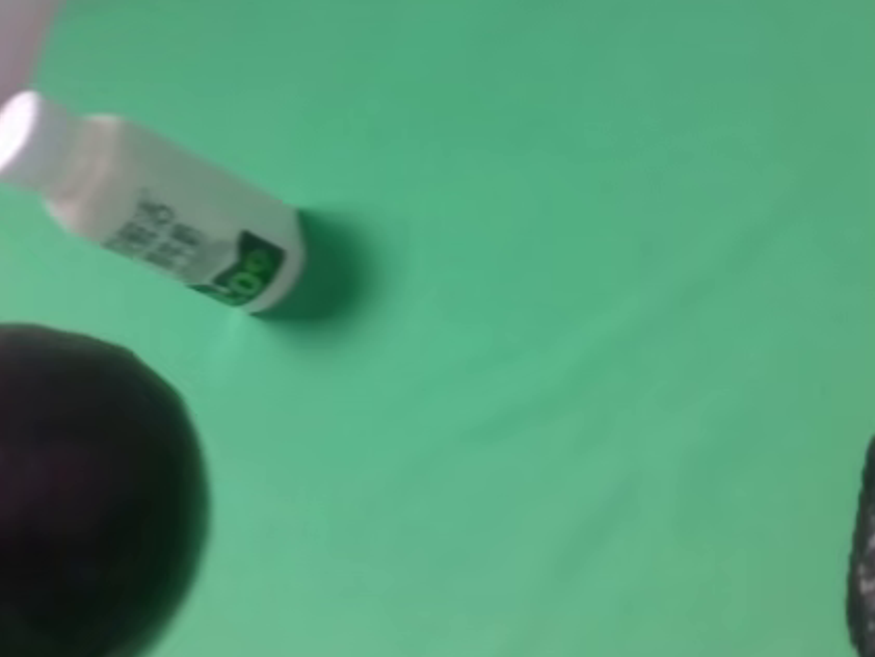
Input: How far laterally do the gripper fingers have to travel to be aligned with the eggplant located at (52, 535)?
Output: 3.1 centimeters to the left
